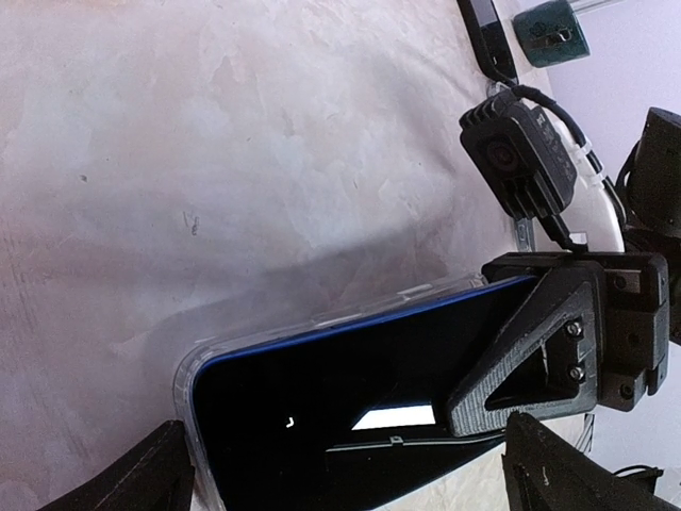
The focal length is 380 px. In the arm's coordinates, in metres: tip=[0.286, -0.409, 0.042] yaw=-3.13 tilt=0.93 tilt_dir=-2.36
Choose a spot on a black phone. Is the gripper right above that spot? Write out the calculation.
Black phone: pixel (481, 18)
Where the gripper would land: (309, 430)
Gap right in the image ~ 0.201 m
Gap up in the image ~ 0.293 m
Image right, in the arm's axes = (cos(yaw), sin(yaw)) = (cos(-3.13), sin(-3.13)) = (-1.000, -0.012)
Image up, in the arm's axes = (-sin(yaw), cos(yaw)) = (0.012, -1.000)
Move = gap right * image right + gap up * image up = 0.201 * (-1.000, -0.012) + 0.293 * (0.012, -1.000) = (-0.197, -0.295) m
New position = tip + move = (0.286, -0.409) + (-0.197, -0.295) = (0.089, -0.704) m
Distance to move = sqrt((-0.197)**2 + (-0.295)**2) = 0.355 m
Lined up (within 0.02 m)? 0.355 >= 0.02, so no
